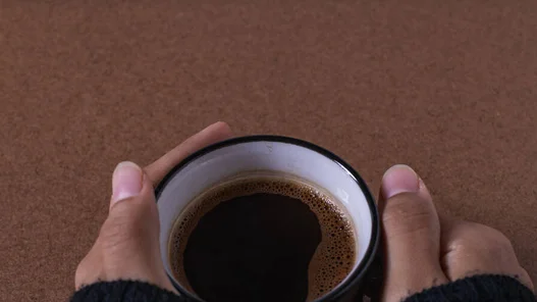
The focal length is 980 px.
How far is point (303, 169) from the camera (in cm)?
40.8
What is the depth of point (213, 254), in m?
0.396
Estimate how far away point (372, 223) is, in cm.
36.9
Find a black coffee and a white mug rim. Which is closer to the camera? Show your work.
Black coffee: pixel (262, 244), depth ≈ 39.7 cm
White mug rim: pixel (320, 300), depth ≈ 34.5 cm
Comparison: 34.5 < 39.7
Answer: white mug rim
